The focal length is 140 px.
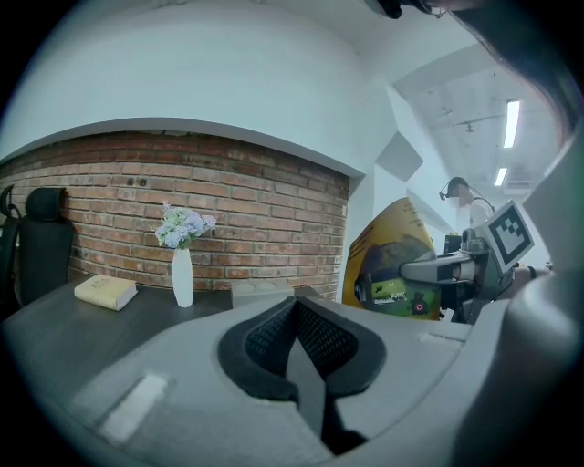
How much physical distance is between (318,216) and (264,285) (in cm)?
44.3

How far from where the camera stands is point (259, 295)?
1.531 feet

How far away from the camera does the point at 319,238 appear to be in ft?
2.458

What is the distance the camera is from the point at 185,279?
1.255ft

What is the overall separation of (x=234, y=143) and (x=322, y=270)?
79.5 centimetres

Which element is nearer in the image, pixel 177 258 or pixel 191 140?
pixel 177 258

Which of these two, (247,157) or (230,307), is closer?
(230,307)

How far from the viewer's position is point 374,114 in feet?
1.955

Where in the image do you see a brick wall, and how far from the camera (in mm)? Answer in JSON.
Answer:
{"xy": [247, 214], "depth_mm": 581}

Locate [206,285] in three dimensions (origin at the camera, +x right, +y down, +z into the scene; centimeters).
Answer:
(-38.6, 23.8, 51.9)

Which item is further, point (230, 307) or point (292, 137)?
point (292, 137)

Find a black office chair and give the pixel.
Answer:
[37, 246]

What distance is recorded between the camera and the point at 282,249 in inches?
26.00

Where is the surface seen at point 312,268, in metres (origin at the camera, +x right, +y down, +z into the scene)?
(0.097, 0.210, 0.741)

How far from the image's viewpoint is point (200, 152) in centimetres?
46.9

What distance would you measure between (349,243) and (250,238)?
0.560 metres

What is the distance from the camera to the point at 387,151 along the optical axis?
599mm

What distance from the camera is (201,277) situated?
1.668 ft

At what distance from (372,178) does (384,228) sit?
1.920 ft

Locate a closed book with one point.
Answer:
(106,290)
